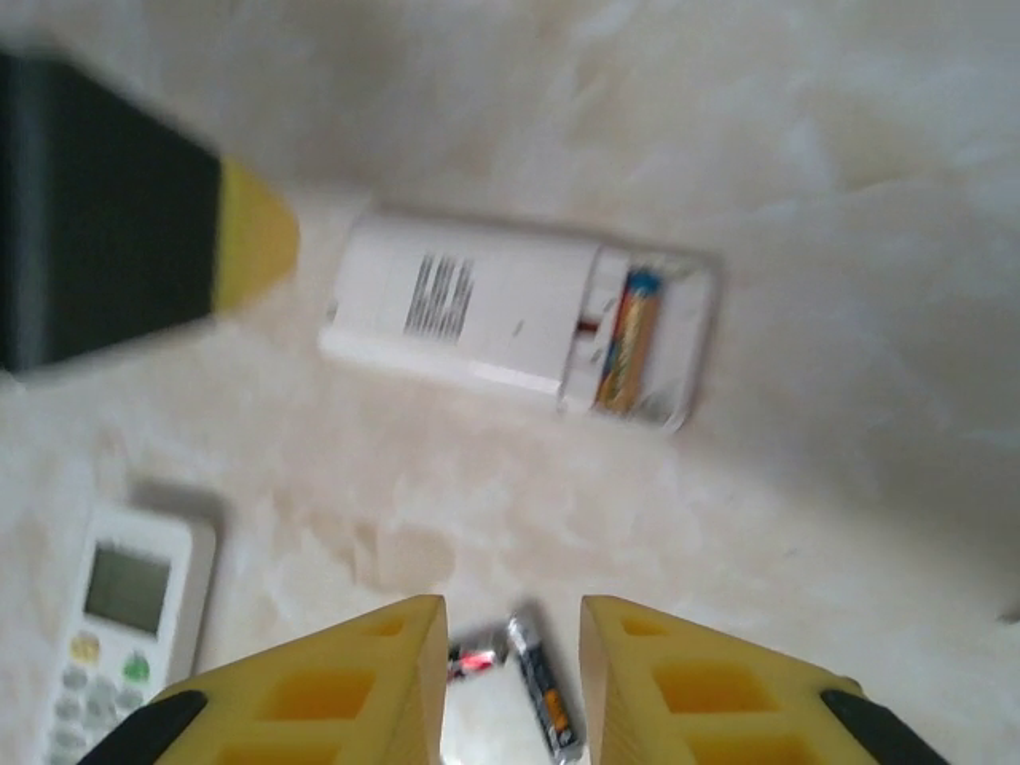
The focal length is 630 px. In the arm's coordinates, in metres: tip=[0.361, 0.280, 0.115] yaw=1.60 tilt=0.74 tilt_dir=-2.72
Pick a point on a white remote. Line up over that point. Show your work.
White remote: pixel (133, 622)
Where the gripper would land: (626, 576)
Error right in the picture: about -0.175 m
Error up in the picture: about -0.018 m
Picture right, in the arm's axes = (cos(yaw), sin(yaw)) = (cos(1.60), sin(1.60)) = (-0.029, 1.000)
Picture up, in the arm's axes = (-sin(yaw), cos(yaw)) = (-1.000, -0.029)
Move = error right * picture right + error up * picture up = -0.175 * (-0.029, 1.000) + (-0.018) * (-1.000, -0.029) = (0.023, -0.174) m
Goal = tip + move = (0.361, 0.280) + (0.023, -0.174) = (0.384, 0.106) m
Distance to move = sqrt(0.023^2 + (-0.174)^2) = 0.176 m
Lined up before the move (within 0.02 m)? 0.176 >= 0.02, so no
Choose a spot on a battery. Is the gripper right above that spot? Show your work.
Battery: pixel (564, 741)
Where the gripper would land: (626, 576)
Error right in the picture: about -0.019 m
Error up in the picture: about -0.045 m
Picture right, in the arm's axes = (cos(yaw), sin(yaw)) = (cos(1.60), sin(1.60)) = (-0.029, 1.000)
Picture up, in the arm's axes = (-sin(yaw), cos(yaw)) = (-1.000, -0.029)
Move = error right * picture right + error up * picture up = -0.019 * (-0.029, 1.000) + (-0.045) * (-1.000, -0.029) = (0.046, -0.018) m
Goal = tip + move = (0.361, 0.280) + (0.046, -0.018) = (0.407, 0.262) m
Distance to move = sqrt(0.046^2 + (-0.018)^2) = 0.049 m
Lined up (within 0.02 m)? 0.049 >= 0.02, so no
